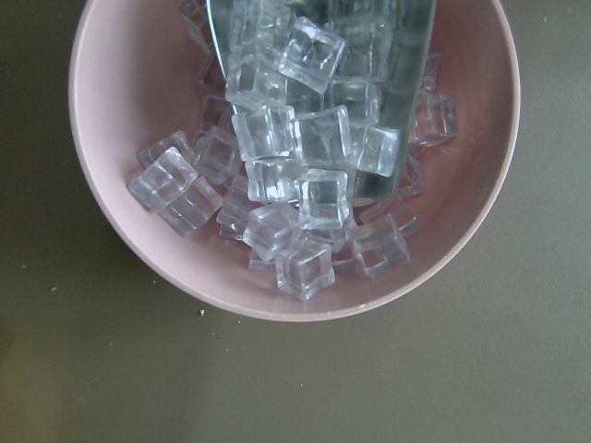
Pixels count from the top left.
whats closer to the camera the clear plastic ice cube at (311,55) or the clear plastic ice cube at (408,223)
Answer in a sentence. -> It looks like the clear plastic ice cube at (311,55) is nearer.
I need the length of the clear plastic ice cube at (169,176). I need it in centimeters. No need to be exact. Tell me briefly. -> 3 cm end to end.
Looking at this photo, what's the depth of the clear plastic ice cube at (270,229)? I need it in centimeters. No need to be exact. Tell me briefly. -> About 21 cm from the camera.
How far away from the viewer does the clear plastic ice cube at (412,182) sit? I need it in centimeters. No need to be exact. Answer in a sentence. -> It's 25 cm away.
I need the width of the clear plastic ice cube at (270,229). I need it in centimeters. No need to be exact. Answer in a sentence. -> I'd say 3 cm.
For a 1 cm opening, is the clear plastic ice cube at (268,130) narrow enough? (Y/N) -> N
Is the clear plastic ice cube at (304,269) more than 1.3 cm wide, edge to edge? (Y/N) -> Y
